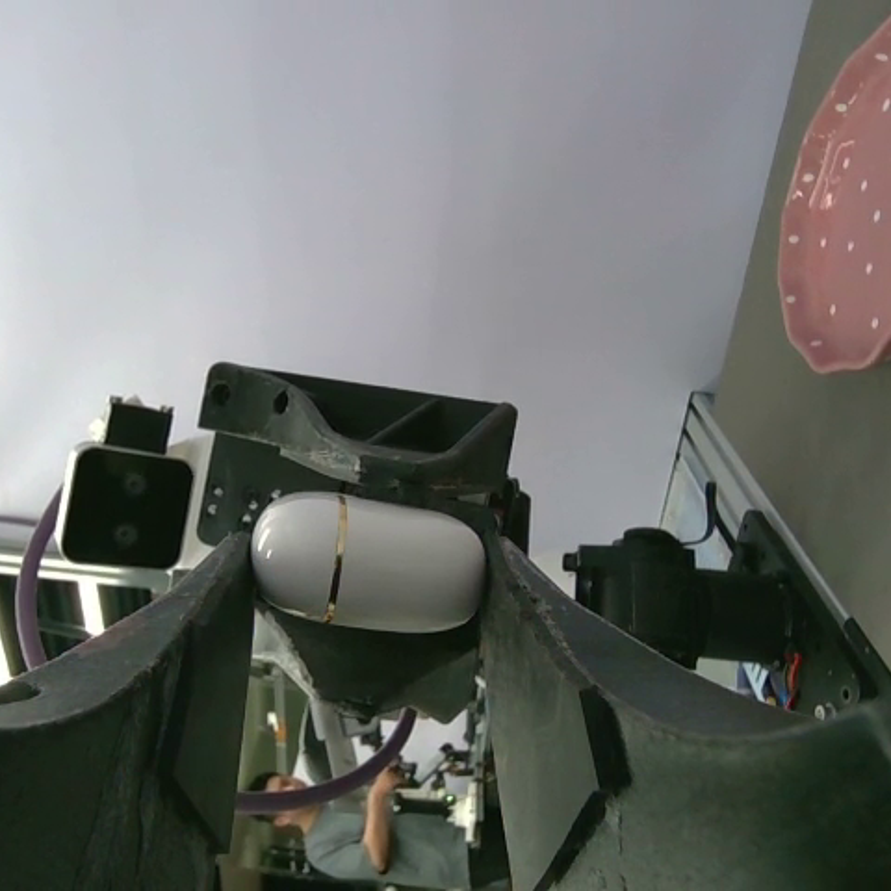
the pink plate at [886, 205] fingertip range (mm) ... 423
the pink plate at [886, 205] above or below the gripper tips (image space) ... above
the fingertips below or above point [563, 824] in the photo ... above
